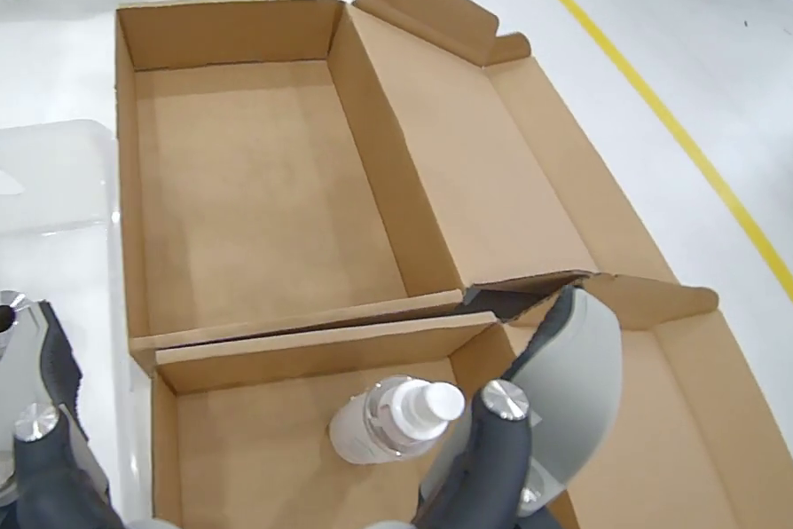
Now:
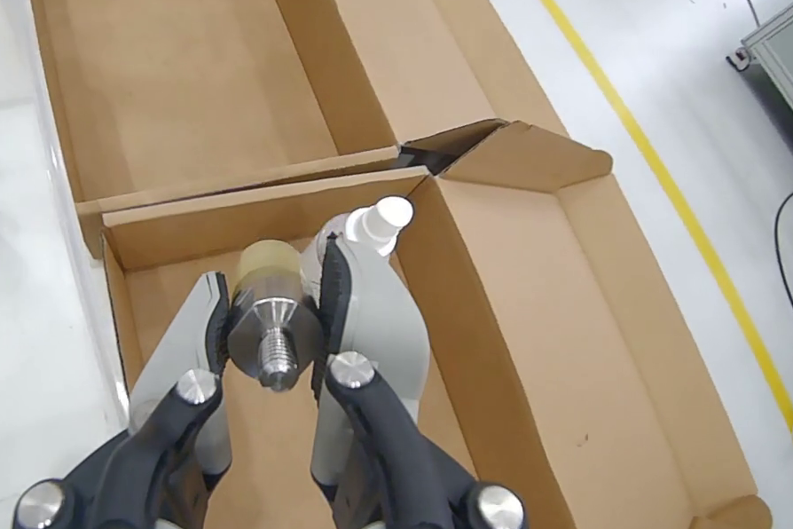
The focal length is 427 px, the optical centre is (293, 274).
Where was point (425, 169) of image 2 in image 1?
[492, 316]
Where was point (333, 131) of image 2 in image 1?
[398, 256]
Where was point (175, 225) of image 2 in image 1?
[223, 363]
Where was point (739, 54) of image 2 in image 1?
out of view
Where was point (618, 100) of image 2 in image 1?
[728, 192]
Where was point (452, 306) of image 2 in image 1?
hidden
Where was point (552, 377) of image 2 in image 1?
out of view
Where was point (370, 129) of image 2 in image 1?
[433, 263]
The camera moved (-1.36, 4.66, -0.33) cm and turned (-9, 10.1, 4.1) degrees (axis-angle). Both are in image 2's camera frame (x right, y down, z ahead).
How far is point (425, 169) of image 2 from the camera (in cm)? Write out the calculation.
Same point in image 1: (492, 316)
Lens distortion: small
Without the rotation = (492, 316) rotated by (9, -10.1, -4.1) degrees = (406, 237)
Disparity in y = 237 - 169 = 68 px
Pixels from centre = 237 - 274 = -37 px
Depth = (focal length * move down - pixels from centre * move ahead) / disparity = (427 * 4.66 - (-37) * (-0.33)) / 68 = (1989.82 - 12.21) / 68 = 1977.61 / 68 = 29.1 cm
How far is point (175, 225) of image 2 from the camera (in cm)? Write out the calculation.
Same point in image 1: (223, 363)
Lens distortion: small
Without the rotation = (223, 363) rotated by (9, -10.1, -4.1) degrees = (149, 305)
Disparity in y = 305 - 225 = 80 px
Pixels from centre = 305 - 274 = 31 px
Depth = (focal length * move down - pixels from centre * move ahead) / disparity = (427 * 4.66 - 31 * (-0.33)) / 80 = (1989.82 - (-10.23)) / 80 = 2000.05 / 80 = 25.0 cm
